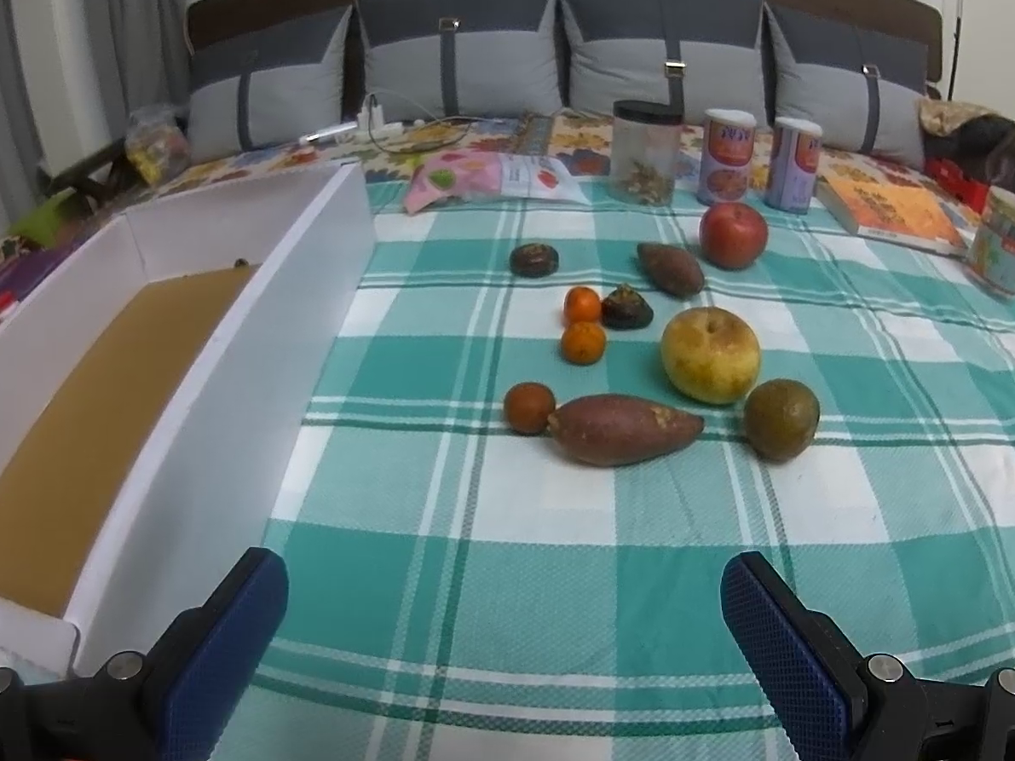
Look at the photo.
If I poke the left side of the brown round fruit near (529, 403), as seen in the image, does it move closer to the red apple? yes
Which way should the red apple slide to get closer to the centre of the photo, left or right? left
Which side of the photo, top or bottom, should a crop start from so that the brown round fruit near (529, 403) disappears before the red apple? bottom
